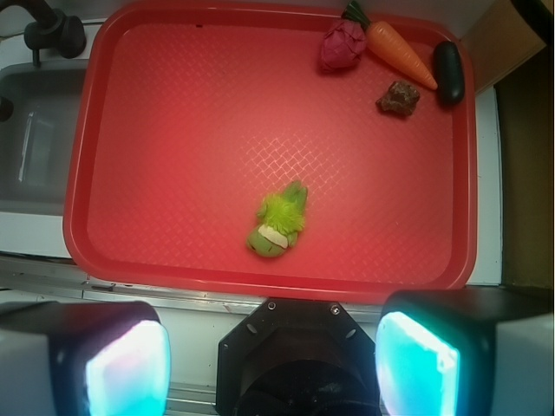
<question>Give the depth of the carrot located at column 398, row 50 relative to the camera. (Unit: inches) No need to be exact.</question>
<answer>I'd estimate 11 in.</answer>
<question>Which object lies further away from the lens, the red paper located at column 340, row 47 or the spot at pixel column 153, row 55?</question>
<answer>The spot at pixel column 153, row 55 is further.</answer>
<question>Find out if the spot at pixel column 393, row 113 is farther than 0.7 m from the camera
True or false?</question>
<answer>False</answer>
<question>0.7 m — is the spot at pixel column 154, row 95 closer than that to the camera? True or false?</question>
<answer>True</answer>
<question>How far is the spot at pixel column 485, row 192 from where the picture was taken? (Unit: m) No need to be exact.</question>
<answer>About 0.29 m from the camera.</answer>
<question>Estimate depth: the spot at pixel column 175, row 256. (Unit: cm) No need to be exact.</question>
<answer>Looks like 29 cm.</answer>
